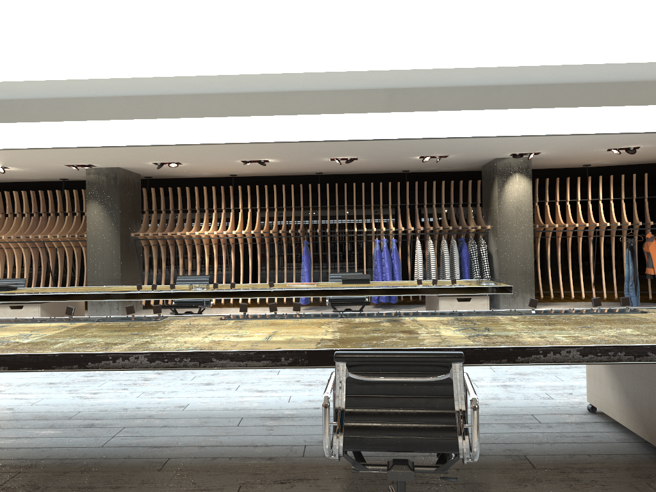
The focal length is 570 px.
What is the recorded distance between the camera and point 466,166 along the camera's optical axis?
11450 millimetres

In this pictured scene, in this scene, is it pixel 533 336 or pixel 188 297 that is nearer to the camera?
pixel 533 336

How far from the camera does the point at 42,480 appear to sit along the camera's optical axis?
3.11 metres

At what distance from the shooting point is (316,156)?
9.81 meters

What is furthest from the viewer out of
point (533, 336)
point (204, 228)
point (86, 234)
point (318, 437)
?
point (204, 228)

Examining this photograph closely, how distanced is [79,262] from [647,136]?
35.5ft

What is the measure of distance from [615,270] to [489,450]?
17.0 m

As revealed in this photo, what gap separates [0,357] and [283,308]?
8.59 m

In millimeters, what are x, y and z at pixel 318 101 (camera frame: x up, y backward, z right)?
(1321, -5572, -97)

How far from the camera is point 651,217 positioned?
18060 millimetres

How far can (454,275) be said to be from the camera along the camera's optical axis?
10842 millimetres

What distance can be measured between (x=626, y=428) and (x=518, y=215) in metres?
6.96

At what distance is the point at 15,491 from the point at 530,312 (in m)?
3.31

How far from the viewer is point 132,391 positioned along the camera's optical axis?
5005 mm

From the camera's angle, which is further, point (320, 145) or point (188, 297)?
point (320, 145)

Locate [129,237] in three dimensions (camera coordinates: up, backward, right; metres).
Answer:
(-0.02, -11.04, -3.85)

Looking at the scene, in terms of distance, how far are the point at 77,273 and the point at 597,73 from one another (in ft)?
34.4

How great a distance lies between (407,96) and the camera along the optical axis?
554 centimetres

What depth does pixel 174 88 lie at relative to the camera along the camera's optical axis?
5.40 meters

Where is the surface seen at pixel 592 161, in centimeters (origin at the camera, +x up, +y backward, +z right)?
(146, -1107, 516)

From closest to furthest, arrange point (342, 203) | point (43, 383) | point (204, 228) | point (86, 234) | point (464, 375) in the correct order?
1. point (464, 375)
2. point (43, 383)
3. point (86, 234)
4. point (204, 228)
5. point (342, 203)

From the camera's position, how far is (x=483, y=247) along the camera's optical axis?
1067 cm

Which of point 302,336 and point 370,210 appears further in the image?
point 370,210
